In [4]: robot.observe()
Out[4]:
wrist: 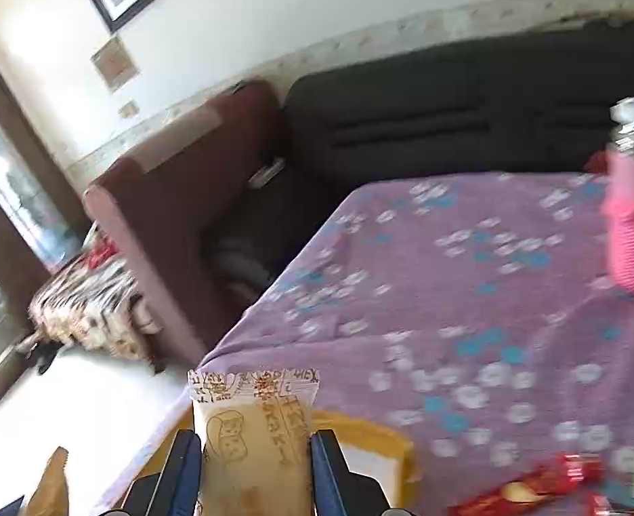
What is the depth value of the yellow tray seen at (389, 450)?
It's roughly 0.9 ft from the lens.
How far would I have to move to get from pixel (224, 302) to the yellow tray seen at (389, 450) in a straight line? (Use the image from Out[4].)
About 4.6 ft, straight-line.
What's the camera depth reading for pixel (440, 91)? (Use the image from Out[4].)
It's about 4.4 ft away.
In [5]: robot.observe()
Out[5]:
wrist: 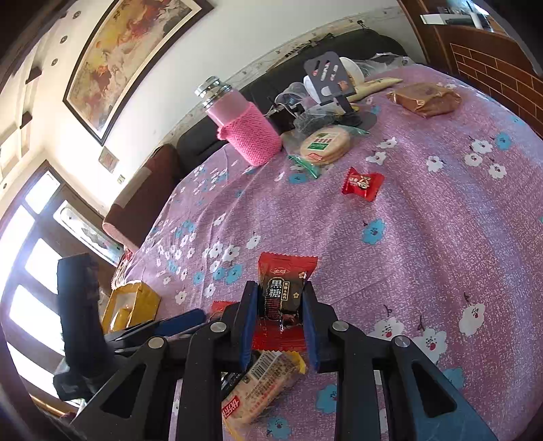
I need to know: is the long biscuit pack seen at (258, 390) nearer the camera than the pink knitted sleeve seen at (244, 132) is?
Yes.
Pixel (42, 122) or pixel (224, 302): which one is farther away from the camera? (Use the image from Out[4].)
It's pixel (42, 122).
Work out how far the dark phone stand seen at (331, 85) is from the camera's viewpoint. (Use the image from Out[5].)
0.8 ft or so.
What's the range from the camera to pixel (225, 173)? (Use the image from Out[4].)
About 5.3 ft.
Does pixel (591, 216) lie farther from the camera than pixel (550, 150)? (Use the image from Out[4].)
No.
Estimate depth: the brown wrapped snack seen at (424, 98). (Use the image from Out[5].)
It's 0.6 ft away.
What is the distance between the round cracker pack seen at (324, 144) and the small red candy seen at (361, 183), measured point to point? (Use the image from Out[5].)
roughly 0.4 ft
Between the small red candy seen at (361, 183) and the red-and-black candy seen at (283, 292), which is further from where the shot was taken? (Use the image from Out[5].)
I'd go with the small red candy.
